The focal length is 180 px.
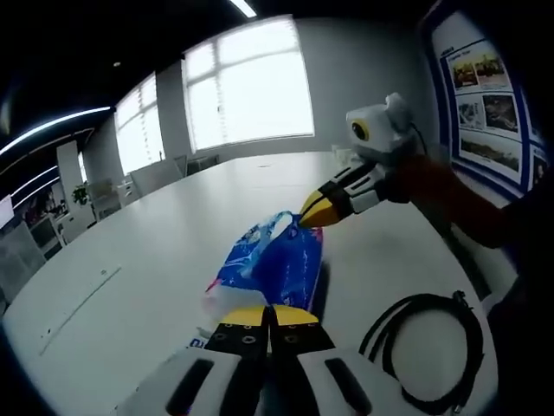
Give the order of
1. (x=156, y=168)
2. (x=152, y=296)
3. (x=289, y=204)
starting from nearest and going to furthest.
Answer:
(x=152, y=296) < (x=289, y=204) < (x=156, y=168)

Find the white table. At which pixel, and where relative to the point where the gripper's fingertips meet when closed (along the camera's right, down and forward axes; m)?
[156, 243], offset (-0.253, -0.001, 0.211)

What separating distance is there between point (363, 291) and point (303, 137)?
6.706 feet

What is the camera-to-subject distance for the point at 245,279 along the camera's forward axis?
0.481 feet

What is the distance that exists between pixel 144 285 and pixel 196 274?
9.1 centimetres

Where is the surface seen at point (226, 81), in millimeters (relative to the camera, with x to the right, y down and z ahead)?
(-633, -1803, 1843)

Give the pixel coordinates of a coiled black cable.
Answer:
(424, 347)

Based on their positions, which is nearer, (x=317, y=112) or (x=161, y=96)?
(x=317, y=112)

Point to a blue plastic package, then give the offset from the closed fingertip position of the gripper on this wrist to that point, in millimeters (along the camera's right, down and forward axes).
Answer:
(277,256), offset (5, -16, 52)

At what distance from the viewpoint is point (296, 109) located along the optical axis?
1837 mm

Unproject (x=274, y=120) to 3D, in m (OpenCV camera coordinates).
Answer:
(0.000, -1.193, 1.966)

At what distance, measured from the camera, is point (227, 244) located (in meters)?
0.302

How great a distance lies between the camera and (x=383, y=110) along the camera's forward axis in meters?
0.147

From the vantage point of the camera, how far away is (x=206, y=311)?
176 millimetres

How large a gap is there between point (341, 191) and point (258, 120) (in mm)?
2183

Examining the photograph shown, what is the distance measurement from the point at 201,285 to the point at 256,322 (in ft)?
0.527

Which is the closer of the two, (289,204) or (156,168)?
(289,204)

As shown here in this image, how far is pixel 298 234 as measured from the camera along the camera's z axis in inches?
8.29

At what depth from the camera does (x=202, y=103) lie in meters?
2.066

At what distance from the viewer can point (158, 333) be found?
0.476 ft
